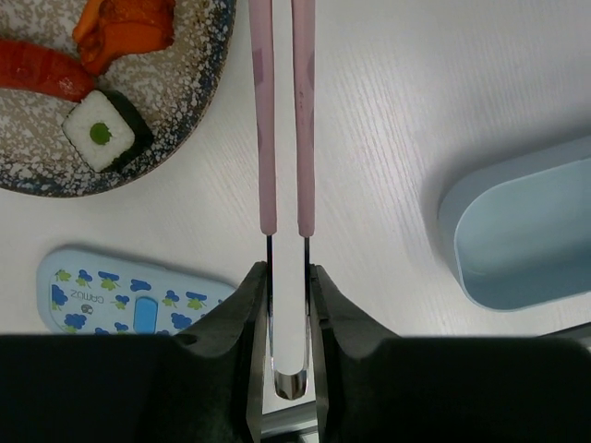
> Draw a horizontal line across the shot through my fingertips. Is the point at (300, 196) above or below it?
above
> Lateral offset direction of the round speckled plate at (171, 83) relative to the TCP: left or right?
left
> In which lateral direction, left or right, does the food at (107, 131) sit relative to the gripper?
left
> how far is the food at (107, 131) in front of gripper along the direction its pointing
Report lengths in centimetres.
10.7
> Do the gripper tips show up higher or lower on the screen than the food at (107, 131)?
lower
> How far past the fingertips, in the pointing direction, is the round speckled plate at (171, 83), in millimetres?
139
